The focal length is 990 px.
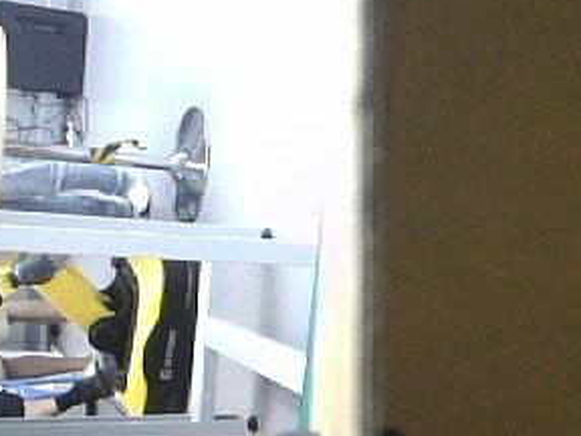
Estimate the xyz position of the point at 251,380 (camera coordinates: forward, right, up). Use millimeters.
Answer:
(3016, -119, -493)

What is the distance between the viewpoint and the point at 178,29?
3971 mm

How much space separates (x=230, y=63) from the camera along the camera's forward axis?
3368 millimetres

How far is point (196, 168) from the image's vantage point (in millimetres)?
3591

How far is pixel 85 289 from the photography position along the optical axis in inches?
140.93

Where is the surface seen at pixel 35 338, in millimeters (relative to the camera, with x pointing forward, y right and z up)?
(4634, -1168, -554)

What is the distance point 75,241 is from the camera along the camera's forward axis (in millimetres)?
1799

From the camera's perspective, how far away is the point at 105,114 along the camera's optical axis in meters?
4.939

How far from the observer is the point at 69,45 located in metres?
5.409

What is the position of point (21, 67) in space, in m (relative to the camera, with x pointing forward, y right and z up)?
(5.316, -1.401, 0.784)

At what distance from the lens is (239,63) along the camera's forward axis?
10.778 ft

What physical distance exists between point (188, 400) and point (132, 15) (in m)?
2.075

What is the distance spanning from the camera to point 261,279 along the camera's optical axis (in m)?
2.937

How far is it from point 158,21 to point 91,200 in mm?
982

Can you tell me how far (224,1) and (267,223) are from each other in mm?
953
